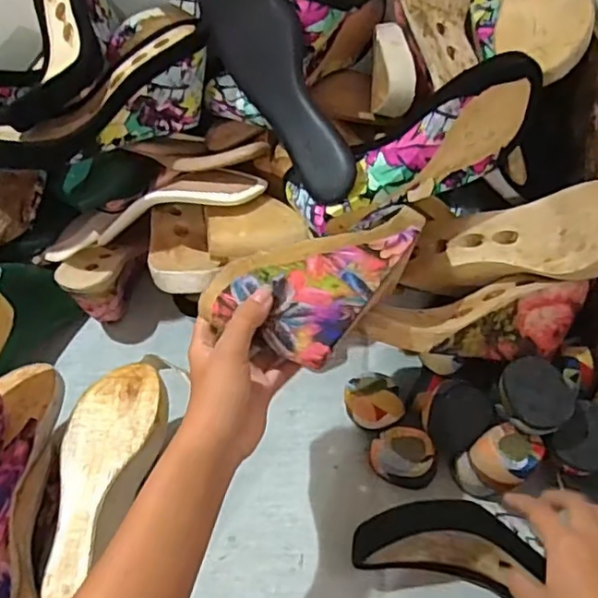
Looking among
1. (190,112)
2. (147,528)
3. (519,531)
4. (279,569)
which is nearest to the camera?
(147,528)

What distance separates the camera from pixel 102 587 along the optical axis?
334 mm

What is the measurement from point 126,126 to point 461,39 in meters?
0.332

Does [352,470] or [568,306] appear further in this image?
[352,470]

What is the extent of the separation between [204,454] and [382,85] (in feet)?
1.196

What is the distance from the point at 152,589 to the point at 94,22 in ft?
1.724

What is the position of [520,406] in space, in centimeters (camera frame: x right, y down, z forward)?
(18.5, 9.0, 50.0)

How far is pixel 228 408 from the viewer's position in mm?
377

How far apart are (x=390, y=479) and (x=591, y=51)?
424 mm

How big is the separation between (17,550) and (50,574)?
8.8 cm

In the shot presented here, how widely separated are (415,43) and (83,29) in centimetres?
31.5

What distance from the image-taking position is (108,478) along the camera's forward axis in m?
0.474

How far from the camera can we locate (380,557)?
48.8 cm

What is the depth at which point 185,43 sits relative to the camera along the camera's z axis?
0.550 meters

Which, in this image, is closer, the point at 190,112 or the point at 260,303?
the point at 260,303

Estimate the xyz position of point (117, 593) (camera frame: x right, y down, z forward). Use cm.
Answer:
(-10.2, 16.5, 33.2)

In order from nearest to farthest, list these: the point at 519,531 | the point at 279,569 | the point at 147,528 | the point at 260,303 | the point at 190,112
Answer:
1. the point at 147,528
2. the point at 260,303
3. the point at 519,531
4. the point at 279,569
5. the point at 190,112

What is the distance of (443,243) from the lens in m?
0.558

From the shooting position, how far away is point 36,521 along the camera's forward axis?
0.524m

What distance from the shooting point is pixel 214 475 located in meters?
0.367

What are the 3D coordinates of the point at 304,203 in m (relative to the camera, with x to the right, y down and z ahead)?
(0.005, -0.087, 0.539)

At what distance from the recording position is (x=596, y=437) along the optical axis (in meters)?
0.516
